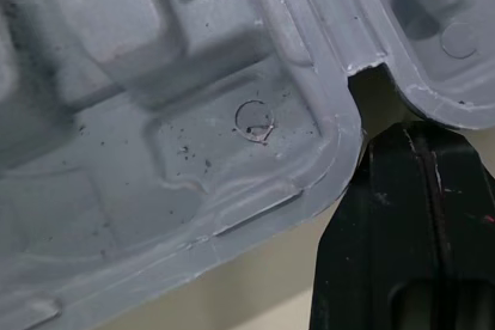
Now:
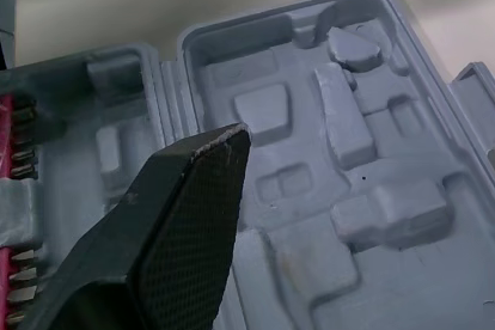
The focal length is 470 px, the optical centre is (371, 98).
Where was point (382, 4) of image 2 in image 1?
out of view
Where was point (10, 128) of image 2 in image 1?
out of view
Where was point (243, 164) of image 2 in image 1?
on the gripper
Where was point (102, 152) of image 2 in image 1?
out of view
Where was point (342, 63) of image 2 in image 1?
out of view
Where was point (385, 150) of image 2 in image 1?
out of view
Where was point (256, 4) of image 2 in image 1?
out of view
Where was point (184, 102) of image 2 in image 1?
out of view
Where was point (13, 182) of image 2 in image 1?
out of view
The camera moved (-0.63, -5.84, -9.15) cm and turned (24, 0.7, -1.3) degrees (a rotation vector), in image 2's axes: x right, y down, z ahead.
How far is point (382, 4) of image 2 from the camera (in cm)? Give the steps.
Match in image 1: out of view, so can't triangulate
Depth ≈ 26.5 cm
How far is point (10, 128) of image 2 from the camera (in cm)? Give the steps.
Match in image 1: out of view, so can't triangulate
Depth ≈ 21.6 cm
